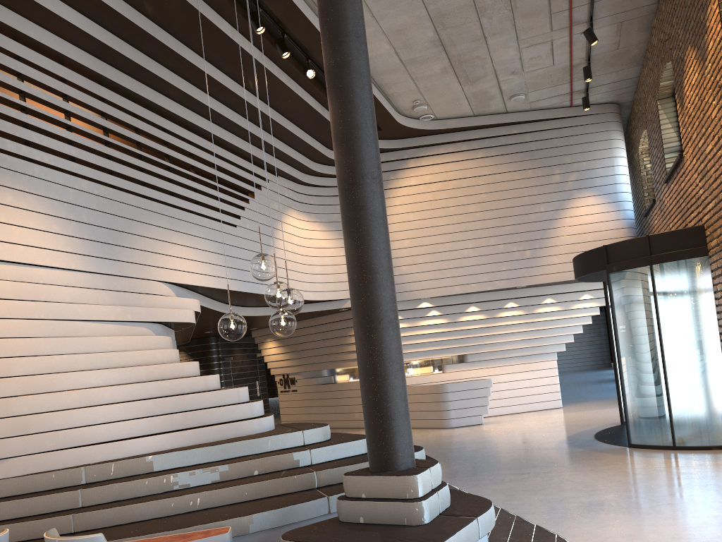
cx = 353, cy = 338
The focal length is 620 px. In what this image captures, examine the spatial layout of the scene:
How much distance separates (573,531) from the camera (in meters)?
5.12

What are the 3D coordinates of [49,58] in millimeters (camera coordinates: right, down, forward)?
(-3313, -3042, 6757)

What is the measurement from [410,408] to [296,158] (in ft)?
18.5

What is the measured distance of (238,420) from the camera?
6973mm

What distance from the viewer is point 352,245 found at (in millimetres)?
4934

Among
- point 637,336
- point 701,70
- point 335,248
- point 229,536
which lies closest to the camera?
point 229,536

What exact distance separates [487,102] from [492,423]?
20.5ft

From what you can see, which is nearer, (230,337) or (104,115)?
(230,337)

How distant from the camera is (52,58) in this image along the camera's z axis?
676 centimetres

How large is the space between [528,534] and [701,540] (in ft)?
4.17

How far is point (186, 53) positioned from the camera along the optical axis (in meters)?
7.80

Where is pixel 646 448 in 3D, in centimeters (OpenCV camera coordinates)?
(386, 145, 821)

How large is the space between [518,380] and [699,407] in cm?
637

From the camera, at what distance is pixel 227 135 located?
32.0 feet

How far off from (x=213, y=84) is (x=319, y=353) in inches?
303

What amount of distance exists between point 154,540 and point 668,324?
6.58 metres

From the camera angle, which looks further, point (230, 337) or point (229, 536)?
point (229, 536)

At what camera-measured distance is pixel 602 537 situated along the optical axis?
4877 mm

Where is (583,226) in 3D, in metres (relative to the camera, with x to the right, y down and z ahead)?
(4.59, -2.23, 12.43)

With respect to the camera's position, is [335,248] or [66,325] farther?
[335,248]

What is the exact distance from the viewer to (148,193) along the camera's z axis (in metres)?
7.92

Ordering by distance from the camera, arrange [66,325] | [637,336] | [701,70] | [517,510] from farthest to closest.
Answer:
[637,336], [701,70], [66,325], [517,510]

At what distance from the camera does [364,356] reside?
491cm
